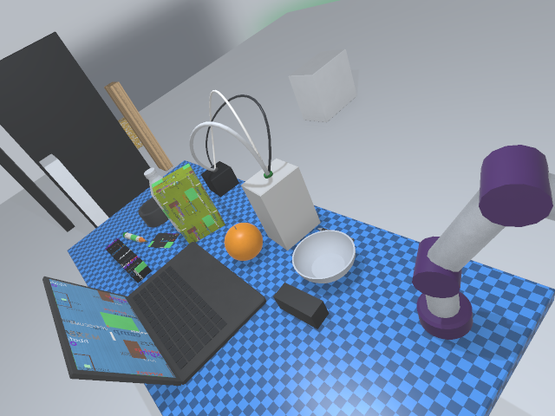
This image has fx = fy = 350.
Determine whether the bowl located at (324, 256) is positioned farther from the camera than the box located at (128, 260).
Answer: No.
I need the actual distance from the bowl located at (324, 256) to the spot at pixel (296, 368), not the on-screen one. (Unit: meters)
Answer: 0.222
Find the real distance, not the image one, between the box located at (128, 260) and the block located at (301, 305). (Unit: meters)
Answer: 0.502
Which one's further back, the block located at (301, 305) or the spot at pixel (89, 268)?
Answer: spot at pixel (89, 268)
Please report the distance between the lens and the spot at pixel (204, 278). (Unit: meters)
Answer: 0.758
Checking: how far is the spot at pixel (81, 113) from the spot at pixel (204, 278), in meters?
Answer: 1.730
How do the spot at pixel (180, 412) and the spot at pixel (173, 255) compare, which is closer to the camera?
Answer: spot at pixel (180, 412)
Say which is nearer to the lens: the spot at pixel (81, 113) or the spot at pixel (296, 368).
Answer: spot at pixel (296, 368)
